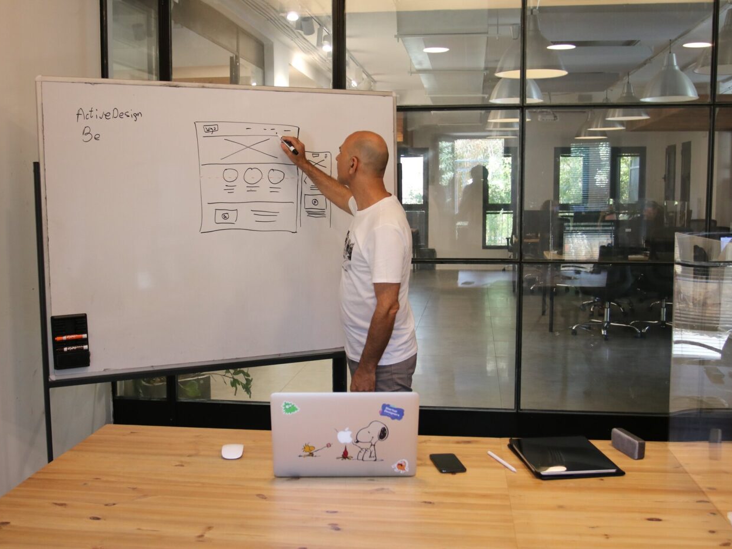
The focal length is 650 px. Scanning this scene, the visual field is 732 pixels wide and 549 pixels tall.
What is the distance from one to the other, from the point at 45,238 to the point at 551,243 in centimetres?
245

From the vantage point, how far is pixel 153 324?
8.72ft

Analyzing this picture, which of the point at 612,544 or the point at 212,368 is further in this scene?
the point at 212,368

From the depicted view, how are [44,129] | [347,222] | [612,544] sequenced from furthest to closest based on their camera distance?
[347,222] > [44,129] > [612,544]

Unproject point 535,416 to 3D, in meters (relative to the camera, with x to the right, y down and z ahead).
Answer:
(0.93, 0.78, 3.58)

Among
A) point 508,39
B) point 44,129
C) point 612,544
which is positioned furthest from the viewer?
point 508,39

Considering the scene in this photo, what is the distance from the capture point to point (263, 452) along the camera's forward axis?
75.0 inches

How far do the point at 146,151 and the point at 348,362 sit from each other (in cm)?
118

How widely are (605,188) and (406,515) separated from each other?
2.46 m

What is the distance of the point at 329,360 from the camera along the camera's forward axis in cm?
369

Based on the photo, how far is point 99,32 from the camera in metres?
3.47

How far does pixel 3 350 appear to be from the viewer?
273 centimetres

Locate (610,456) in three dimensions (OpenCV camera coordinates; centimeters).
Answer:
(71, 53, 190)

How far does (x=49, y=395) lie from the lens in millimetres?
2633

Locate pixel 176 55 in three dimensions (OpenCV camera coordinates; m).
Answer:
(-1.05, -1.21, 3.57)

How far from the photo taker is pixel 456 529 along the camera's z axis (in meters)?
1.47

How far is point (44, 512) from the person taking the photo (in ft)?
5.01

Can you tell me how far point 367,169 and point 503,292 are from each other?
1.44 metres

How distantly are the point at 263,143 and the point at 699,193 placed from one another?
88.7 inches

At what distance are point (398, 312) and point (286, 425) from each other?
87cm

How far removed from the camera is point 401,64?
351 cm

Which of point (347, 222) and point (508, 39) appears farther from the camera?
point (508, 39)

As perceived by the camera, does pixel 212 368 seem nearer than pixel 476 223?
Yes
